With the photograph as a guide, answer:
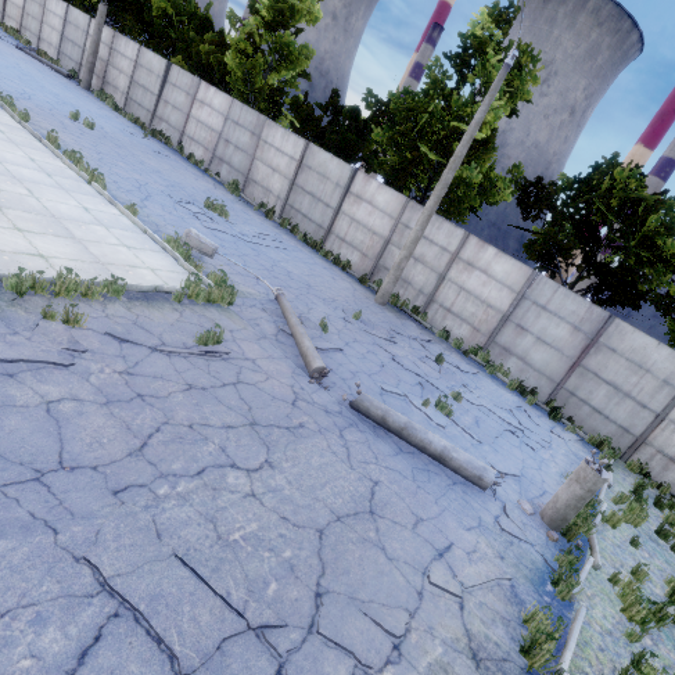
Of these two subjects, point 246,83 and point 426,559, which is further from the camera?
point 246,83

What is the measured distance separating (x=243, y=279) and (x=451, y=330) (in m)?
8.03

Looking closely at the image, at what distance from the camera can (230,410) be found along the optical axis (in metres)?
6.71

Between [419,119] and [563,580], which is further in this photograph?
[419,119]

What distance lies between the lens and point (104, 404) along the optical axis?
18.8ft

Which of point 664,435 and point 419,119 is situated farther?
point 419,119

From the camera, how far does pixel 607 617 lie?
6149 millimetres

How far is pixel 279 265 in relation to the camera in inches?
591

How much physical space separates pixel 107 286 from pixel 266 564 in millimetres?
5854

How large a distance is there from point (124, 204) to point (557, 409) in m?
14.9

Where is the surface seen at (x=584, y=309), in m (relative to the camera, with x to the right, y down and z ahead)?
(8.33, -0.91, 14.36)

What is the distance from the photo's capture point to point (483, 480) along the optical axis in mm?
7693

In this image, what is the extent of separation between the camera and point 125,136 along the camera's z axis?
2218 centimetres

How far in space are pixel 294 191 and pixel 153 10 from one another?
22.6m

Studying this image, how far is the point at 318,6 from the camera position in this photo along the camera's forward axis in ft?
80.8

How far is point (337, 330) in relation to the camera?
12013 mm

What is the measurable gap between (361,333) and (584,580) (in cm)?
804

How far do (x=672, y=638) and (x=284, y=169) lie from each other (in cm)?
2097

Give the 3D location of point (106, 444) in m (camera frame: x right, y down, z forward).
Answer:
(-2.57, 1.22, 5.15)

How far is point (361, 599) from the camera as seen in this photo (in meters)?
4.66

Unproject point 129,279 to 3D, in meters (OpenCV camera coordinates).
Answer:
(-4.00, -1.09, 9.12)

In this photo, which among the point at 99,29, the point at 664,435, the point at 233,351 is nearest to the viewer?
the point at 233,351

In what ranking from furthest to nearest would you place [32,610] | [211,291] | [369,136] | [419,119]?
1. [369,136]
2. [419,119]
3. [211,291]
4. [32,610]
